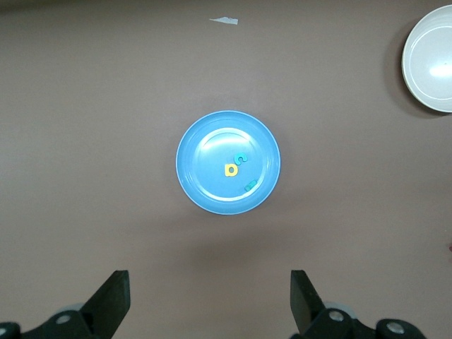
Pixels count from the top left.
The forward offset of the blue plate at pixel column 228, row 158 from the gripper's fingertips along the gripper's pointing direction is 37.8cm.
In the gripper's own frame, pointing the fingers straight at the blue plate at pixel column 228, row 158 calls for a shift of 1.0cm right and 5.7cm up.
